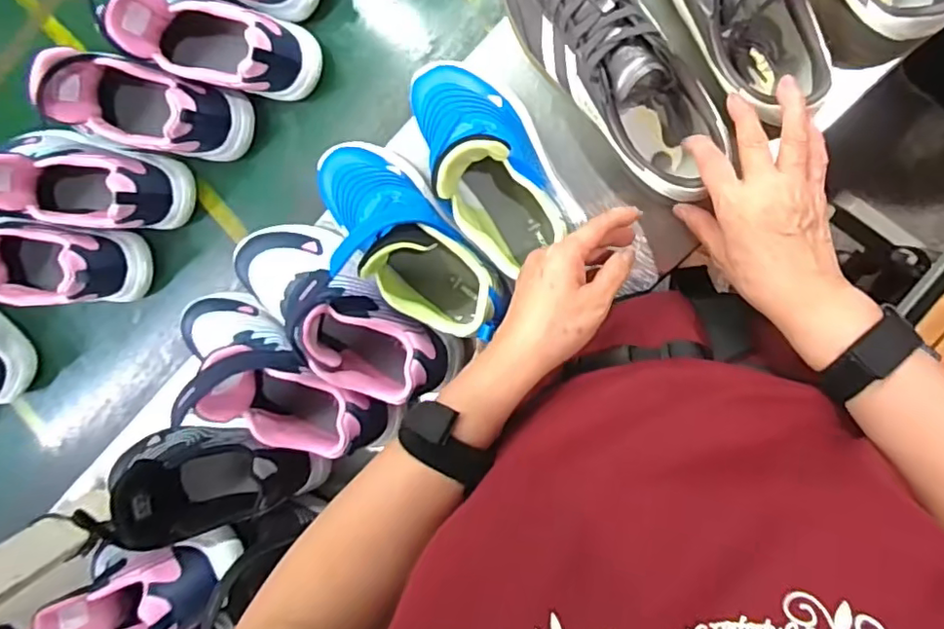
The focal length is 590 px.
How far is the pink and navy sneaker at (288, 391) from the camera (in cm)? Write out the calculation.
Edges: (191, 378), (396, 422)
Physical size across the line of sight ≈ 18.6 cm
Size in the image = sqrt((396 - 191)^2 + (422 - 378)^2) = 210 px
Distance from the camera = focal length * physical size / size in the image = 590 * 18.6 / 210 = 52.3 cm
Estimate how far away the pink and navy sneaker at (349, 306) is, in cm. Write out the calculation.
Edges: (248, 234), (429, 393)
Physical size across the line of sight ≈ 20.9 cm
Size in the image = sqrt((429 - 248)^2 + (393 - 234)^2) = 241 px
Distance from the camera = focal length * physical size / size in the image = 590 * 20.9 / 241 = 51.2 cm
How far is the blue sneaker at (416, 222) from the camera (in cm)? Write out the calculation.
Edges: (317, 187), (510, 292)
Physical size across the line of sight ≈ 18.5 cm
Size in the image = sqrt((510 - 317)^2 + (292 - 187)^2) = 220 px
Distance from the camera = focal length * physical size / size in the image = 590 * 18.5 / 220 = 49.6 cm
